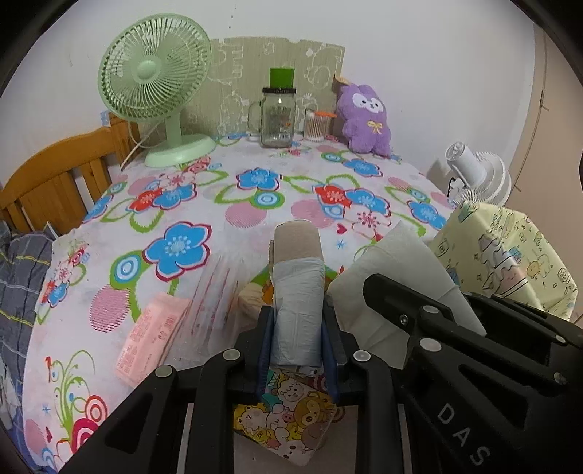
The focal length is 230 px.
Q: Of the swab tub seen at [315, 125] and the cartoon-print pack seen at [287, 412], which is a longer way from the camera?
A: The swab tub
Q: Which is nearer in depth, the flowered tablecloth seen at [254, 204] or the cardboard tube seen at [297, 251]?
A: The cardboard tube
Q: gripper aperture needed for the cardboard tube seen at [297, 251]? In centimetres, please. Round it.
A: Roughly 3 cm
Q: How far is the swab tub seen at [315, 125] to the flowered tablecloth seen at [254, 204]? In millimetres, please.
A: Roughly 331 mm
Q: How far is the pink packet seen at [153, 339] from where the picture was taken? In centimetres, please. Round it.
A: Roughly 14 cm
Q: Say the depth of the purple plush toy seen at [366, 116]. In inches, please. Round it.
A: Roughly 18 in
